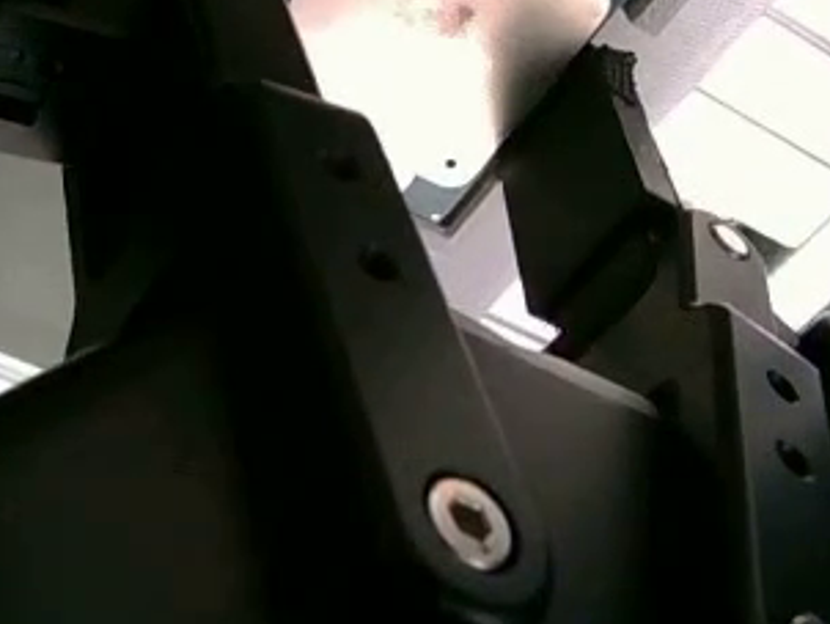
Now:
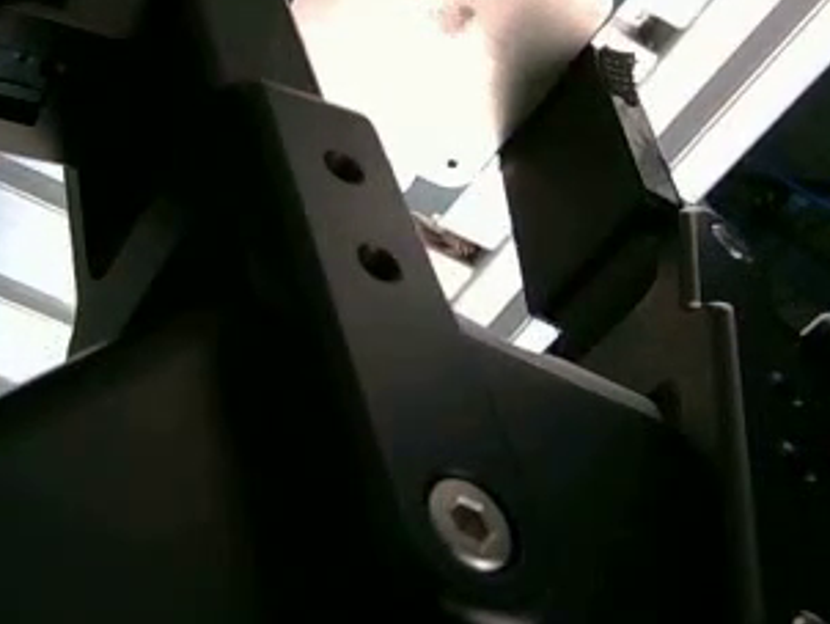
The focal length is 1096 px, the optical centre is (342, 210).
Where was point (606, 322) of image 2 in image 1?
on the gripper
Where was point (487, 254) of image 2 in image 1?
hidden
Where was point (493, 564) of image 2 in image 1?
on the gripper
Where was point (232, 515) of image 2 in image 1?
on the gripper
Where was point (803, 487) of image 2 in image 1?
on the gripper
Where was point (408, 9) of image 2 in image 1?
moved
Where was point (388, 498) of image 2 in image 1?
on the gripper
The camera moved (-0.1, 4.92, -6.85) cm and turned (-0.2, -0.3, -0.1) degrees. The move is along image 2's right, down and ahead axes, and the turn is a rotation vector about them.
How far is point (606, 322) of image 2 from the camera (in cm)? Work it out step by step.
Match in image 1: it moves with the camera, so can't triangulate
Estimated depth ≈ 13.1 cm
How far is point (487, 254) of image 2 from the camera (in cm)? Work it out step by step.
Match in image 1: hidden, so can't triangulate
Estimated depth ≈ 30.4 cm
